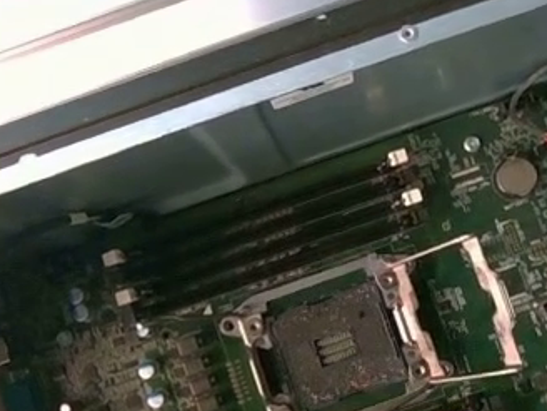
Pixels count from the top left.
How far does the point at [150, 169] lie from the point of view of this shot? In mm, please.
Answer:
Depth: 278 mm.
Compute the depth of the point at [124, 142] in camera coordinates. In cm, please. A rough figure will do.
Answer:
20 cm or so.
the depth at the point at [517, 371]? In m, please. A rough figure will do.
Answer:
It's roughly 0.31 m from the lens.
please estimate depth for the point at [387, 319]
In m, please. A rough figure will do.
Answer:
Its depth is about 0.32 m.
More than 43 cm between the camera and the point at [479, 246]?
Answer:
no
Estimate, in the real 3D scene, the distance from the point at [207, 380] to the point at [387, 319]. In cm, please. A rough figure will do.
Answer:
Estimated: 9 cm.
